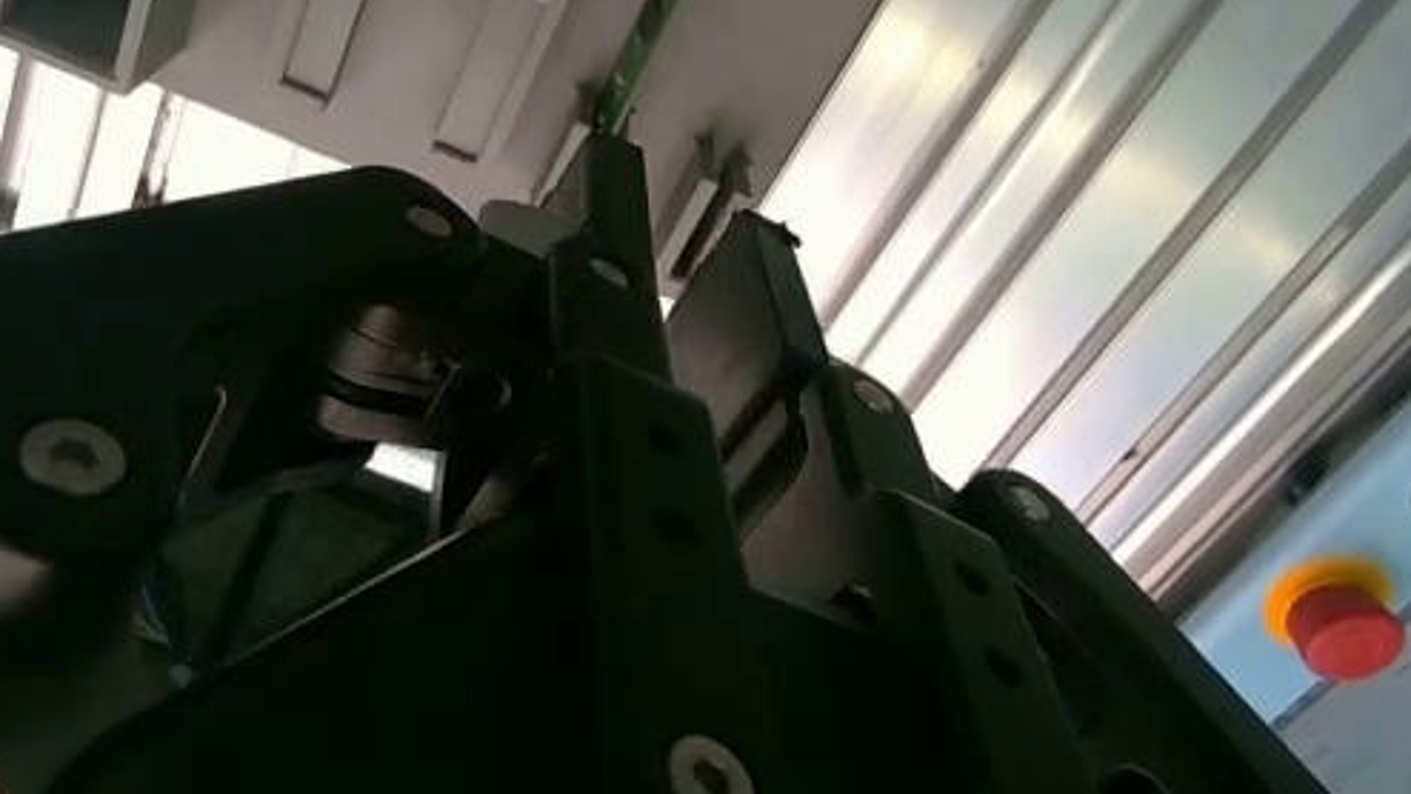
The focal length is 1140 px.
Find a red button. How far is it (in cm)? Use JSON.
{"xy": [1341, 629], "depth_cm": 33.3}
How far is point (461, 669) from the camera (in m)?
0.074
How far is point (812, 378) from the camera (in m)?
0.127
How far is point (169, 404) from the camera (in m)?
0.078
